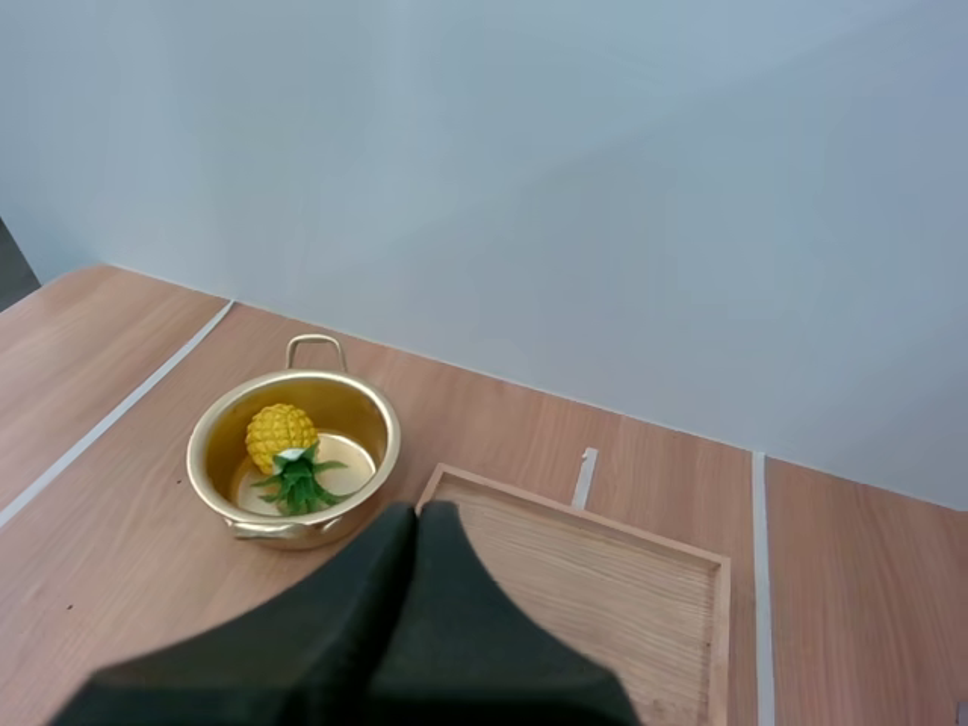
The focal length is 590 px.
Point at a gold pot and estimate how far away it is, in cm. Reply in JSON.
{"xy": [357, 424], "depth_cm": 54.4}
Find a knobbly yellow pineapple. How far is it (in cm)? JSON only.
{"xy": [280, 427], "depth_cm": 49.3}
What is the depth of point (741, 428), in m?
0.586
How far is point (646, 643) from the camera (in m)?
0.439
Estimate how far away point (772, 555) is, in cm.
51.3
